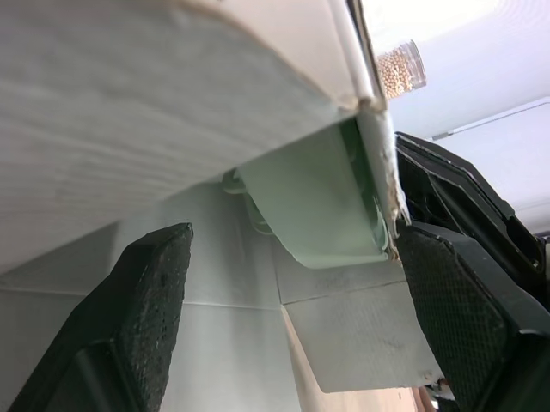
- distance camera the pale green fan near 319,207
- roughly 9 cm
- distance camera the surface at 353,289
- roughly 19 cm
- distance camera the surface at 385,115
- roughly 6 cm
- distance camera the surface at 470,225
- roughly 12 cm
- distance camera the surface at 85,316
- roughly 6 cm
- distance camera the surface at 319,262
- roughly 11 cm
